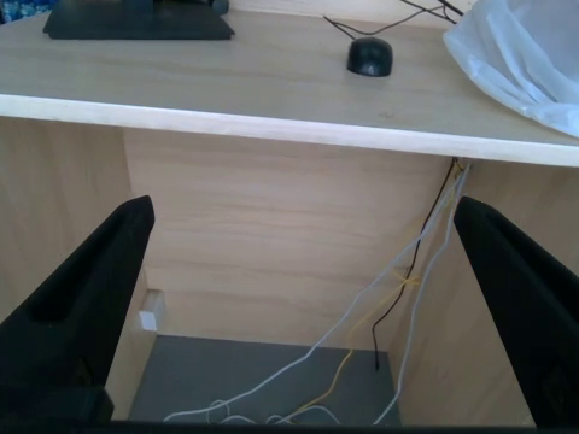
Give the 3D distance separating the shopping bag at (568, 66) and the spot at (13, 132). Report lengths in cm. Number only. -> 58.6
Give the 3D distance separating the spot at (198, 213) and the spot at (247, 402). Report lengths in cm. Number only. -> 52.7
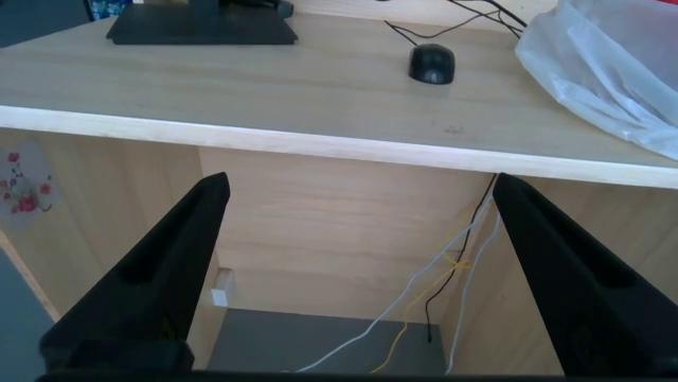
Give the 3D distance separating the wooden counter at (318, 85) and the spot at (42, 69). Report lengths in cm. Number only. -> 25.9
Give the 3D distance separating the spot at (570, 329) and the spot at (480, 279). Report lengths in cm. Number only. -> 84.2
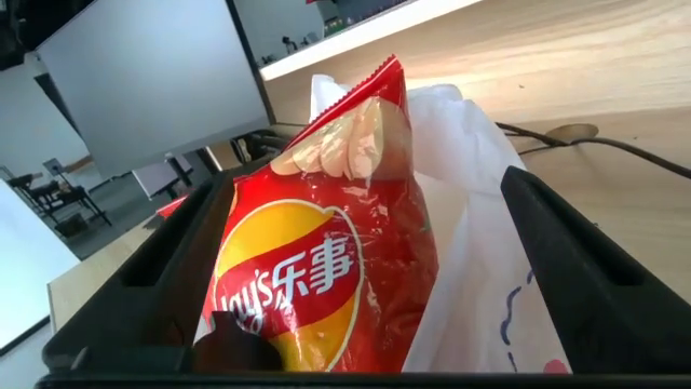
Give the 3D distance separating the spot at (103, 44) and the chips bag at (312, 270). Report lengths in cm. Number only. -> 65.7
Give the 3D distance separating the spot at (161, 51) and the spot at (69, 72). Report lengths in cm. Number only. -> 24.8
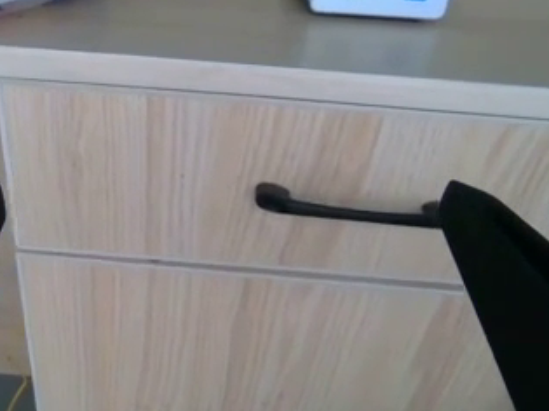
Give the 3D distance separating the drawer fronts at (150, 176) and the spot at (166, 98). Report lengths in cm. Number only. -> 5.7
Give the 3D distance separating the spot at (135, 108) and the spot at (199, 235). Report lengths in cm. Number only. -> 10.4
